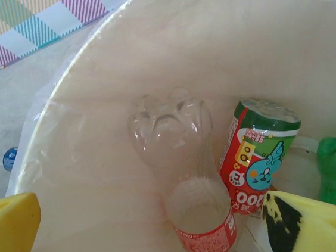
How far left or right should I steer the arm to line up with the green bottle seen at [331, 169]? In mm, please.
right 168 millimetres
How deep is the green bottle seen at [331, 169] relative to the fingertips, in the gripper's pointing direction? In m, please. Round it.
0.10 metres
